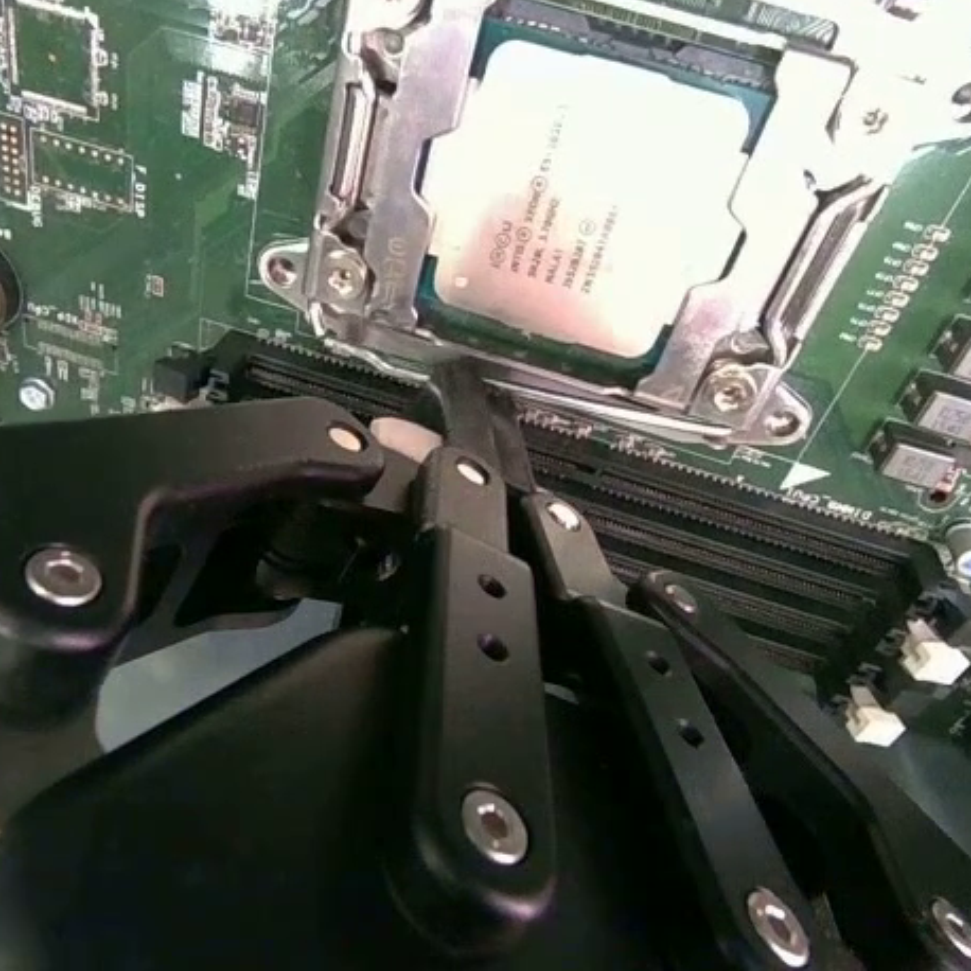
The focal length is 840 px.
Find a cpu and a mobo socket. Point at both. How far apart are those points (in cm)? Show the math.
Cpu: pixel (590, 210), depth ≈ 13.0 cm
Mobo socket: pixel (369, 253), depth ≈ 14.4 cm
Difference across the image ≈ 3.5 cm
Depth difference = 14.4 − 13.0 = 1.4 cm
Total distance = √(difference across the image² + depth difference²) = √(3.5² + 1.4²) = 3.8 cm
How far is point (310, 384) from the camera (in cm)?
16.6
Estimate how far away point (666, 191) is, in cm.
12.7
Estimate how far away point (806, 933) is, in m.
0.07
